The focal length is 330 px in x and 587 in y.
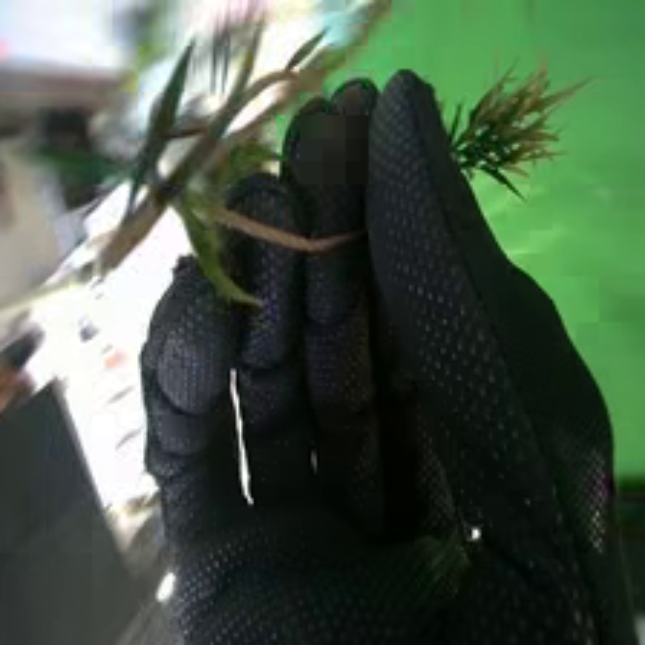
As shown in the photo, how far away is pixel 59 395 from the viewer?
769mm

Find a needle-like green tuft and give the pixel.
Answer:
[508, 131]

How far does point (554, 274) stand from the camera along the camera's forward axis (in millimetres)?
1088

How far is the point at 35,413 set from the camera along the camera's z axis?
728 mm

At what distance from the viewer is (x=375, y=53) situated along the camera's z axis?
1.198 m

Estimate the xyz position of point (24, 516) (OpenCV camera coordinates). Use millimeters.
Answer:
(-636, 234, 683)

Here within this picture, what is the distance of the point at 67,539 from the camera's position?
28.59 inches

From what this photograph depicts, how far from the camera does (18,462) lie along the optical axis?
0.691 meters

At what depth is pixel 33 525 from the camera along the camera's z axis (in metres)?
0.691

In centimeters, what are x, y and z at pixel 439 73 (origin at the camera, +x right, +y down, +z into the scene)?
(40.0, -49.0, 114.2)

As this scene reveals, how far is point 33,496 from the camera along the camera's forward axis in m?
0.699

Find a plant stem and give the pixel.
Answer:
(280, 237)
